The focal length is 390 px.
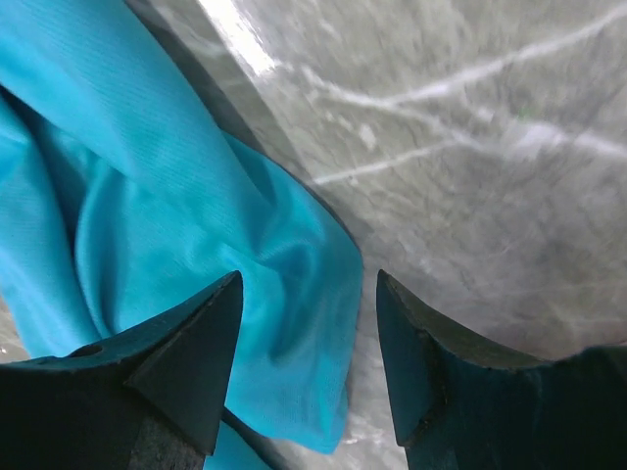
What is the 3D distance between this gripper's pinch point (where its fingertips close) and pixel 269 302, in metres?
0.024

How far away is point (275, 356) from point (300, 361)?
11mm

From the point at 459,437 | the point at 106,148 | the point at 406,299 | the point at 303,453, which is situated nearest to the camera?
the point at 459,437

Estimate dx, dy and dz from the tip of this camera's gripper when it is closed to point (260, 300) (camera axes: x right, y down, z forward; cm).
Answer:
(-2.1, 1.0, 1.4)

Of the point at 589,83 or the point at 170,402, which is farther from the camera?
the point at 589,83

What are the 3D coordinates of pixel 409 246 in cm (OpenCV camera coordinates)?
(3.6, 0.5, 15.7)

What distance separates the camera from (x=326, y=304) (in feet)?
0.539

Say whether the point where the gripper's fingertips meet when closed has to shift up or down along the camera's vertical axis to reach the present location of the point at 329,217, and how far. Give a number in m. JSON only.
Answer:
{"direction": "up", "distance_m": 0.025}

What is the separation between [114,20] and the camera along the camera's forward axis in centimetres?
12.1

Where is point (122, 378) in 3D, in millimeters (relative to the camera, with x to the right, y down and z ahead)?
(-32, 23, 61)

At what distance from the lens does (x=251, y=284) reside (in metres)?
0.162

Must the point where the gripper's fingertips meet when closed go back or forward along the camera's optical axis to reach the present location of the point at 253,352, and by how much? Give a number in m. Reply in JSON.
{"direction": "forward", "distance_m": 0.019}

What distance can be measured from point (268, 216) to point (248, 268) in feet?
0.078

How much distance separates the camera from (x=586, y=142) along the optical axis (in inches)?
4.87

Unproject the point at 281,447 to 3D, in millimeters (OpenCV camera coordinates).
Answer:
(-25, 137, 244)

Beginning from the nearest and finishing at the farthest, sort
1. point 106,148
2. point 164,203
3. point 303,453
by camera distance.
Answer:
point 106,148
point 164,203
point 303,453

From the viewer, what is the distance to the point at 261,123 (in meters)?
0.151

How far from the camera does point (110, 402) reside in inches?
2.27

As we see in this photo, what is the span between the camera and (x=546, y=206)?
0.136 meters

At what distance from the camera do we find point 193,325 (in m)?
0.093

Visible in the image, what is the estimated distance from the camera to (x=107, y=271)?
0.564 ft

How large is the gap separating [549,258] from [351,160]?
3.28 inches

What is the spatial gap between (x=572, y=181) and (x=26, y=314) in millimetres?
252

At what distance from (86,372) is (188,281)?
0.120 m

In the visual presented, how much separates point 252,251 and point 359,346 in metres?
0.077

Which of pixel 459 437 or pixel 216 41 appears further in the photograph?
pixel 216 41
